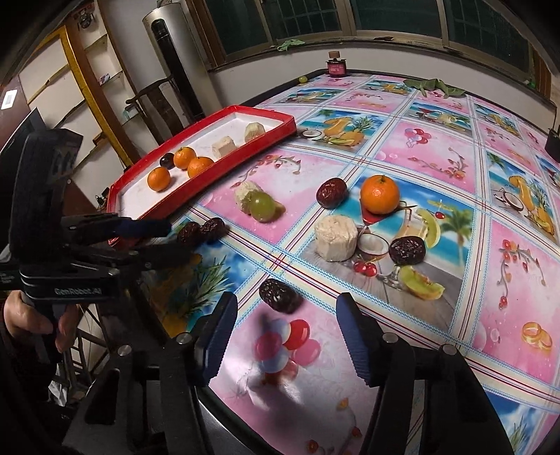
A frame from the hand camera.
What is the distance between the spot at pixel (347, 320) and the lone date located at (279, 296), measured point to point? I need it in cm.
~4.8 cm
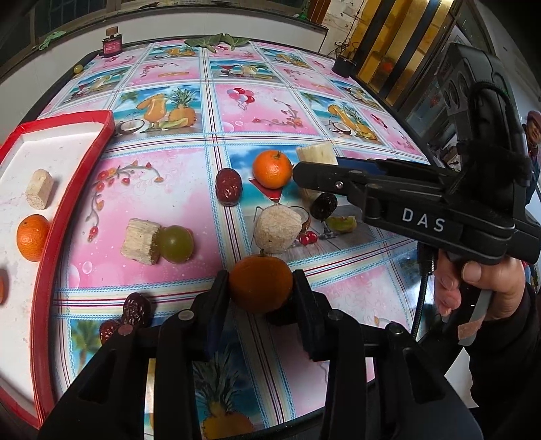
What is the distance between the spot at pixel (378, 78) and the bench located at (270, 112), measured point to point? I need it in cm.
~142.2 cm
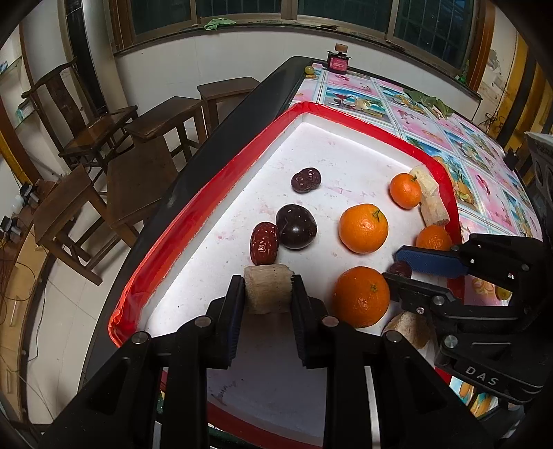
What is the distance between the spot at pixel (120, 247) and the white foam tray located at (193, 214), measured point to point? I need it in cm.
~112.0 cm
